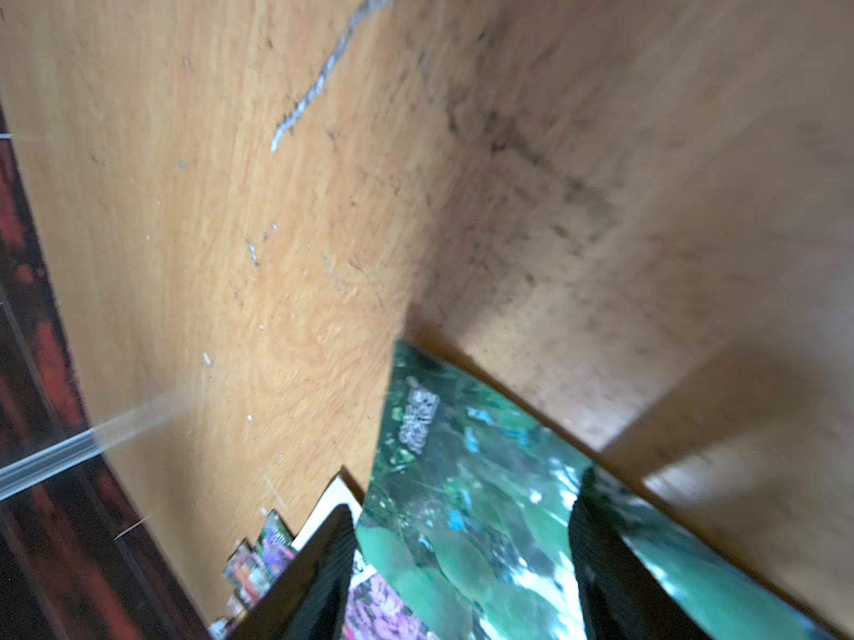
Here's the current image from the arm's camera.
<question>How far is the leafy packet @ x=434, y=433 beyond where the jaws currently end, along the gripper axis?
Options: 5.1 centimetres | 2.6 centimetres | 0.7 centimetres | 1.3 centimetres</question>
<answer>2.6 centimetres</answer>
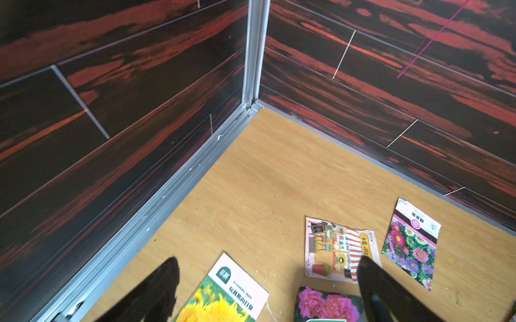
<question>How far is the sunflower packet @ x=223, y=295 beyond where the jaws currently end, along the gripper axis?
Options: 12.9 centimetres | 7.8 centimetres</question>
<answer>12.9 centimetres</answer>
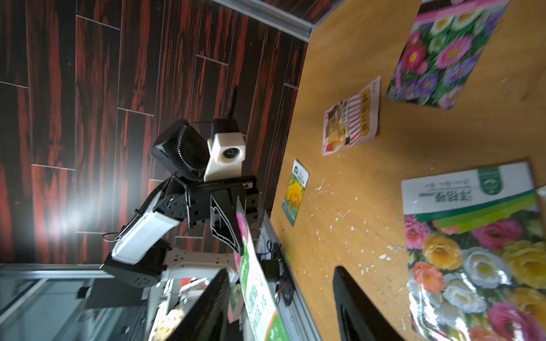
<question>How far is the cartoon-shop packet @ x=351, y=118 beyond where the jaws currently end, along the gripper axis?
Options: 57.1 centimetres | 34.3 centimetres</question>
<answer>34.3 centimetres</answer>
